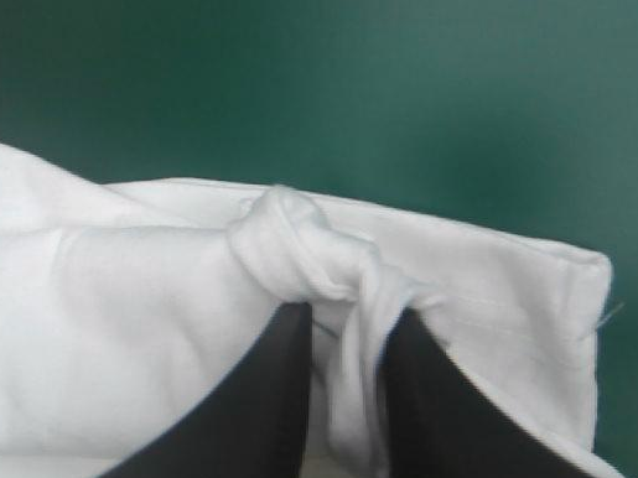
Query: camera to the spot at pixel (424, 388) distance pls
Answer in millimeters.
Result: It's roughly 88 millimeters from the lens.
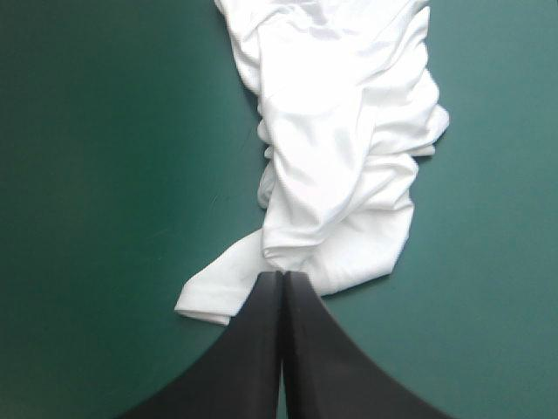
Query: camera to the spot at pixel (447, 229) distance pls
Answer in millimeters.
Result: It's roughly 393 millimeters from the lens.
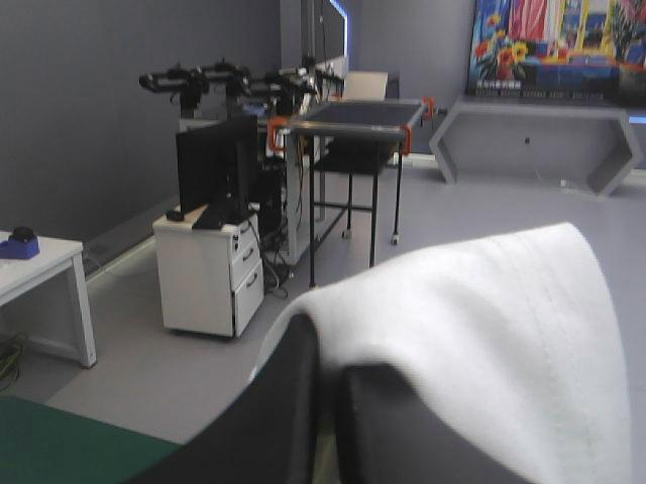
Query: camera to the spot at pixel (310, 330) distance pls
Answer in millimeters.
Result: It's roughly 106 millimeters from the lens.
